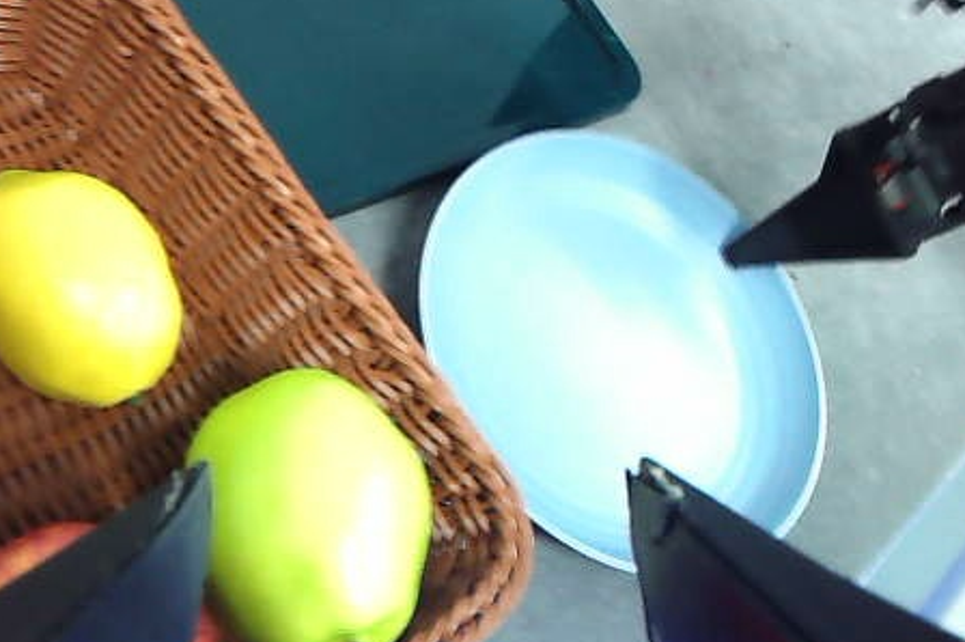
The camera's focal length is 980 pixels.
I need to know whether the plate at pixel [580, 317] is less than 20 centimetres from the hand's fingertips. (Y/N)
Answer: N
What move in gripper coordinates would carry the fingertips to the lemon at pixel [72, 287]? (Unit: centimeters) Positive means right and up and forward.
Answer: (-10.2, -2.5, 15.9)
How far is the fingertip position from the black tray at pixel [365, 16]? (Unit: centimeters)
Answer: 38.4
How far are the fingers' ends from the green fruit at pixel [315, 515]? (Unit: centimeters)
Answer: 14.1
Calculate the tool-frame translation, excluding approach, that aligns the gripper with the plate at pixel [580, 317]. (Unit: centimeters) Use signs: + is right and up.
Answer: (7.1, -9.4)
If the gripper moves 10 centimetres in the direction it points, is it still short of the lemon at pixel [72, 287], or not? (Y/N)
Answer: Y
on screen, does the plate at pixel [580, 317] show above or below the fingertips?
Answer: above
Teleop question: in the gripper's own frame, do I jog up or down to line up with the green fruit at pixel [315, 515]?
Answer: down
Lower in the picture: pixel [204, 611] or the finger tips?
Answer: pixel [204, 611]
